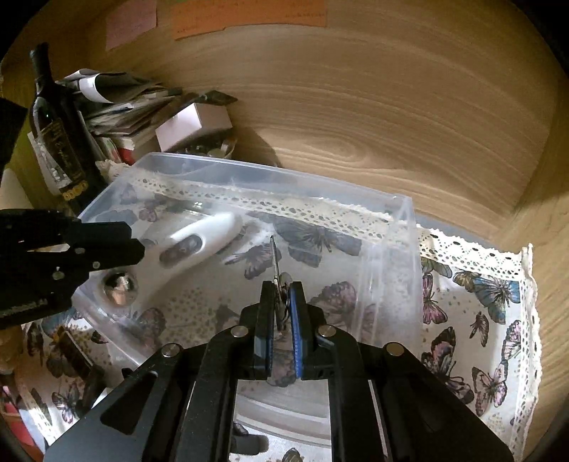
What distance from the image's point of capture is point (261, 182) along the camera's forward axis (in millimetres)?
196

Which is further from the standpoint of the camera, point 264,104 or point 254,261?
point 264,104

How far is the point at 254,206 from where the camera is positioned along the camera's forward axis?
23.7cm

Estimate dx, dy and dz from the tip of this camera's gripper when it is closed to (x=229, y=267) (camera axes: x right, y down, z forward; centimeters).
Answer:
(-4.5, -0.9, 6.1)

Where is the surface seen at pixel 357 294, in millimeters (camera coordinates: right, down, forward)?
(67, 49, 174)

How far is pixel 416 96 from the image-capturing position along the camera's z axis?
165 mm

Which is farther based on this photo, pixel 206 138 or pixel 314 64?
pixel 206 138

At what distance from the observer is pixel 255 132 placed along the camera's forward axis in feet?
0.881

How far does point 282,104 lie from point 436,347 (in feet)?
0.986

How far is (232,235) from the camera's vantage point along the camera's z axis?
0.206m

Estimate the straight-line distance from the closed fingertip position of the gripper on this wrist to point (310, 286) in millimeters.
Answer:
56

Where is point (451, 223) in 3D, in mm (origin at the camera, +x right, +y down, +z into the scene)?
(253, -19, 249)

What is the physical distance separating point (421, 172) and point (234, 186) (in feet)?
0.743

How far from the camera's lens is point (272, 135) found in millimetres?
265

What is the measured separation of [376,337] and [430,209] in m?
0.207

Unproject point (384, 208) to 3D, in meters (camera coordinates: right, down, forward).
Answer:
(0.085, -0.022, 0.162)

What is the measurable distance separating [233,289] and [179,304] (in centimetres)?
4.8

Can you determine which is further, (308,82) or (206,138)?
(206,138)

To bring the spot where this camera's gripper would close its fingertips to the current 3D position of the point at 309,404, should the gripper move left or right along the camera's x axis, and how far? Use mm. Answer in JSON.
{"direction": "right", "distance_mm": 19}

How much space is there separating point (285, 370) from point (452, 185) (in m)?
0.284

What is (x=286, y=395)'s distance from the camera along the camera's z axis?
121 millimetres

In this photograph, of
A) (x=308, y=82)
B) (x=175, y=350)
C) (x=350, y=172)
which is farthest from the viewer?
(x=350, y=172)

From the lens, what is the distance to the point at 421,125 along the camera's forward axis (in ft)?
0.609

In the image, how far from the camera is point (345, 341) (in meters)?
0.072

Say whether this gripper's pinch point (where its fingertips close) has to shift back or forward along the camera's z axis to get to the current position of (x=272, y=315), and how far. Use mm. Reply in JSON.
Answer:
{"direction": "back", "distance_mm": 37}

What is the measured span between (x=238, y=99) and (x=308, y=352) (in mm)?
282

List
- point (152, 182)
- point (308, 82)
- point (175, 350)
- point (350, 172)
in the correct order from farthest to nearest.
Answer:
point (350, 172) → point (152, 182) → point (308, 82) → point (175, 350)
